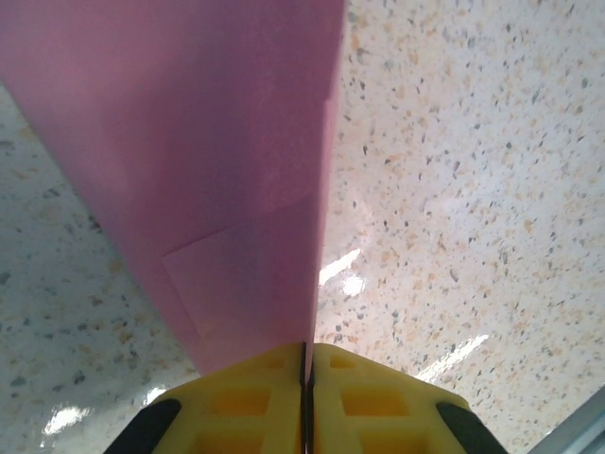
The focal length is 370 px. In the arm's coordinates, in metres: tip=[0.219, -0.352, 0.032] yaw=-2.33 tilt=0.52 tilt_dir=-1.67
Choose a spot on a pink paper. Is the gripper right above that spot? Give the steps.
Pink paper: pixel (183, 113)
Where the gripper would land: (277, 327)
Gap right in the image ≈ -0.025 m
Gap up in the image ≈ 0.061 m
Image right, in the arm's axes = (cos(yaw), sin(yaw)) = (cos(-2.33), sin(-2.33)) = (-0.688, -0.725)
Image up, in the arm's axes = (-sin(yaw), cos(yaw)) = (0.725, -0.688)
Move = gap right × image right + gap up × image up = -0.025 × (-0.688, -0.725) + 0.061 × (0.725, -0.688) = (0.061, -0.024) m
Goal = tip + move = (0.219, -0.352) + (0.061, -0.024) = (0.280, -0.376) m
Length of the move = √(0.061² + (-0.024)²) = 0.066 m
Lined up (within 0.02 m)? 0.066 ≥ 0.02, so no
